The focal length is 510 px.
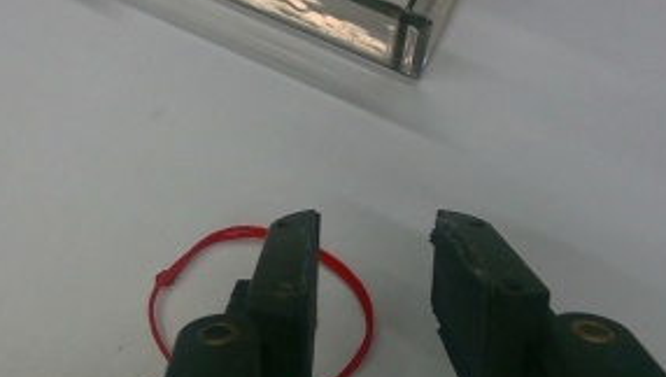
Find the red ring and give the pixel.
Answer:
(192, 261)

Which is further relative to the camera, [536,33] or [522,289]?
[536,33]

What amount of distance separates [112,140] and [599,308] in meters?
0.140

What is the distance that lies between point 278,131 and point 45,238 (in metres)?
0.071

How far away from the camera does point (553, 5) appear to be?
149 mm

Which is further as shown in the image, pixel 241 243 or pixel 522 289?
pixel 241 243

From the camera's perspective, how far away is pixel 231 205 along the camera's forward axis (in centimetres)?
13.9

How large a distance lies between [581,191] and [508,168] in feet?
0.066

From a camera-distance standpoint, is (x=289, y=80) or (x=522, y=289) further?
(x=289, y=80)

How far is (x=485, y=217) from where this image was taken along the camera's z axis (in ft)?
0.444

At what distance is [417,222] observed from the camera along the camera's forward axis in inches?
5.35

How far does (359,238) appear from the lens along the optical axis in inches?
5.34

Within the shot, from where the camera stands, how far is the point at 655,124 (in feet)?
0.457

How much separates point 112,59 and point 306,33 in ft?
0.189

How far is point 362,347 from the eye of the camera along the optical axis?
128mm

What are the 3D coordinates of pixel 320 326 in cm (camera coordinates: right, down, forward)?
(-0.3, 3.6, 13.0)

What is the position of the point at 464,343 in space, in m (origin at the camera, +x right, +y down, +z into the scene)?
(0.021, 0.025, 0.081)

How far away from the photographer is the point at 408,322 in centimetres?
13.0
